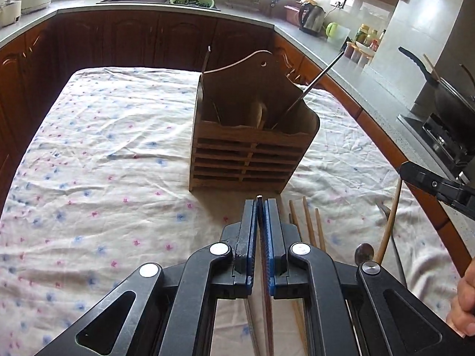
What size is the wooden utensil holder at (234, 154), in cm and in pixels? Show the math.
Physical size ≈ 18.8 cm
Edge pixels: (253, 190), (257, 51)
Size in pixels = sqrt((257 - 253)^2 + (190 - 51)^2) = 139 px
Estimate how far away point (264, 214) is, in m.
0.107
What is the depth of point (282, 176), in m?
0.319
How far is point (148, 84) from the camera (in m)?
0.464
